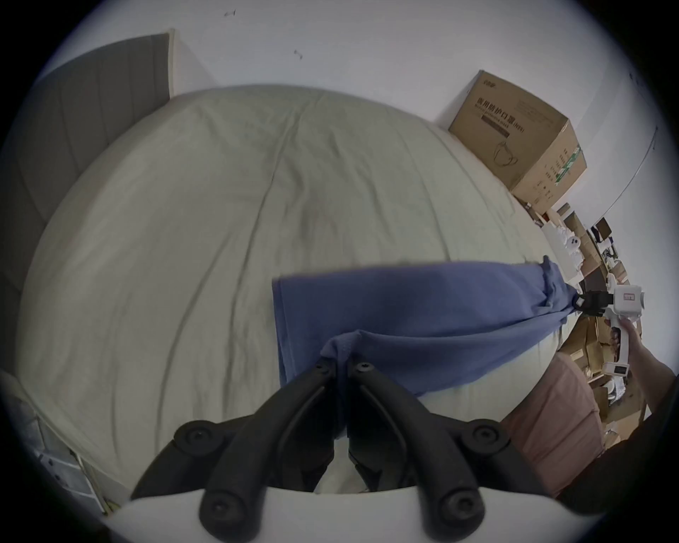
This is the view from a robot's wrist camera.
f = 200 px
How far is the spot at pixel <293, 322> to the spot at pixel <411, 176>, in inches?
13.1in
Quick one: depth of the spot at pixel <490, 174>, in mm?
647mm
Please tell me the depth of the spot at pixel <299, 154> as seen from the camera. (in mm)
280mm
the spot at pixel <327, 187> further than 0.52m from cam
no
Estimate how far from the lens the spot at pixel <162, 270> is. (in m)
0.139m
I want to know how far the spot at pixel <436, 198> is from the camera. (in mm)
319mm
